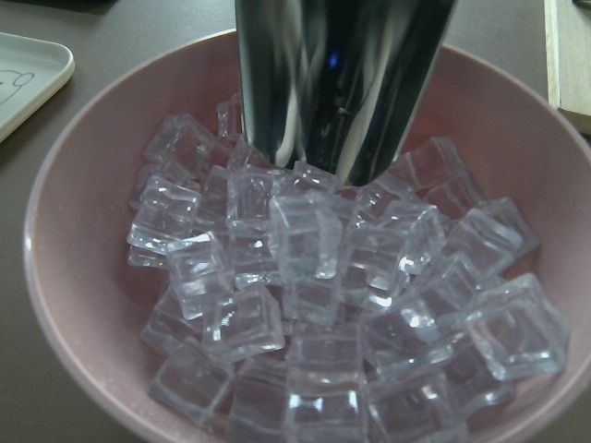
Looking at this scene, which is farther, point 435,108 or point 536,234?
point 435,108

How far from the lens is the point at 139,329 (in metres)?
0.200

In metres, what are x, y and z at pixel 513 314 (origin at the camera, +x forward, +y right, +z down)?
(0.154, 0.078, 0.032)

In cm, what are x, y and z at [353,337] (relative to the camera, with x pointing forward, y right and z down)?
(16.8, 2.2, 4.4)

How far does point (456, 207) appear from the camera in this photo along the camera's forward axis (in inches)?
8.18

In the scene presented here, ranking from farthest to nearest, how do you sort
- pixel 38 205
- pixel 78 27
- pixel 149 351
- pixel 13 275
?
pixel 78 27 > pixel 13 275 > pixel 149 351 > pixel 38 205

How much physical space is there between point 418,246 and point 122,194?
0.143 meters

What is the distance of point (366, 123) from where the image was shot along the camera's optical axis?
16.3cm

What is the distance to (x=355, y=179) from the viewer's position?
0.186 metres

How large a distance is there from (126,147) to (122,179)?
0.016 m

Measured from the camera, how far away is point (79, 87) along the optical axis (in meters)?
0.349

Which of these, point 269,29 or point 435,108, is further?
point 435,108

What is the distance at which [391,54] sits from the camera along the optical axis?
0.462 ft

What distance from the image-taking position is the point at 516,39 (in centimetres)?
38.8

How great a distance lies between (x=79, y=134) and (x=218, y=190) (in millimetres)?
66

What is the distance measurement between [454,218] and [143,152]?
0.516 ft

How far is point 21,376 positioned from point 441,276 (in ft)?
0.675

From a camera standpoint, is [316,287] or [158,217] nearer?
[316,287]

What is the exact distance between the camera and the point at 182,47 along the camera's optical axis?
0.213 meters

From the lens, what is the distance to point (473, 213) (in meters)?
0.186

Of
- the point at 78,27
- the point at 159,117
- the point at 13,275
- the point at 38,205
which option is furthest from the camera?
the point at 78,27

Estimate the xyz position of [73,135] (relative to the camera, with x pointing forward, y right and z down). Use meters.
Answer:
(0.184, -0.095, -0.038)

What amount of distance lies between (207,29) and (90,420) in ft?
1.111
